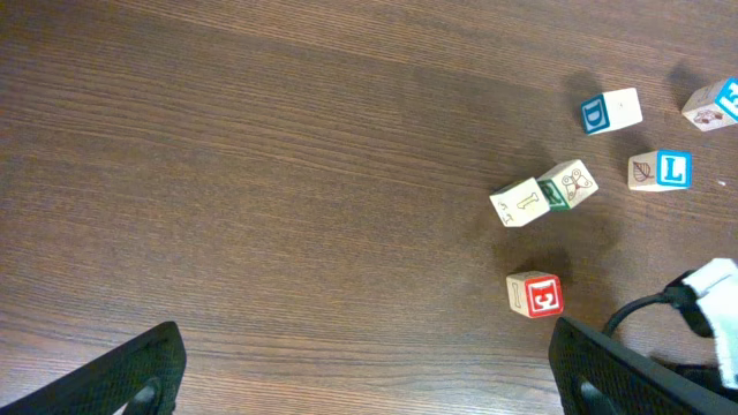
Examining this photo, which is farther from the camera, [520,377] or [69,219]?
[520,377]

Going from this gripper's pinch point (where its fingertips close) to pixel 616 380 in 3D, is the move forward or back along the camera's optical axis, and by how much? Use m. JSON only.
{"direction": "back", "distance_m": 0.024}

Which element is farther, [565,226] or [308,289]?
[565,226]

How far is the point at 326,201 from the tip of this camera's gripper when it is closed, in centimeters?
22.5

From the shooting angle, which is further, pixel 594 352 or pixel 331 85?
pixel 331 85

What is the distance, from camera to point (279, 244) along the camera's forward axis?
12.12 inches

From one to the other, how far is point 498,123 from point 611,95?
93 millimetres

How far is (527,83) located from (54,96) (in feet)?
1.305

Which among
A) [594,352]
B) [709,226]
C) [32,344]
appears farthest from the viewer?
[709,226]

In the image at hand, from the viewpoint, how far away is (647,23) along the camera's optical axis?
353 mm

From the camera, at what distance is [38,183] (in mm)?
291

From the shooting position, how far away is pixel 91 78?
0.984ft

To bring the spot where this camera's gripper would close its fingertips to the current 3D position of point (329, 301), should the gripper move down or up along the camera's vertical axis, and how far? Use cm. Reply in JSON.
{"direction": "down", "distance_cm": 4.3}

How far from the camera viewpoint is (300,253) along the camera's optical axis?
1.014 feet

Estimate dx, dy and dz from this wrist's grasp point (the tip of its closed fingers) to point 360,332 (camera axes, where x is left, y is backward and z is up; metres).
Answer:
(0.007, -0.215, -0.069)

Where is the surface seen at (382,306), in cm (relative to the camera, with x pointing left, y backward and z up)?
(-1.0, -31.4, -8.2)

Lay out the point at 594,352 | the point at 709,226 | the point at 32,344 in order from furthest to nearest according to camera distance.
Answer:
the point at 709,226 → the point at 32,344 → the point at 594,352

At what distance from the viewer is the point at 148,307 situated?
29.4cm

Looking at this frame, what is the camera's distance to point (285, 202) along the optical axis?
31.0cm

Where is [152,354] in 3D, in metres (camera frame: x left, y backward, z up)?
(0.048, -0.082, -0.032)

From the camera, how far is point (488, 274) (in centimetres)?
32.4

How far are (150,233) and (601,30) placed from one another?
438mm

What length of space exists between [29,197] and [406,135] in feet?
1.001

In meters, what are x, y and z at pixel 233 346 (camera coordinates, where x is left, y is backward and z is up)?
(0.110, -0.299, -0.111)

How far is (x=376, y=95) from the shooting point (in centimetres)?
32.3

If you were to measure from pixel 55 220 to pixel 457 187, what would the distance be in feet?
1.068

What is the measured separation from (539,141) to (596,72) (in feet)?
0.293
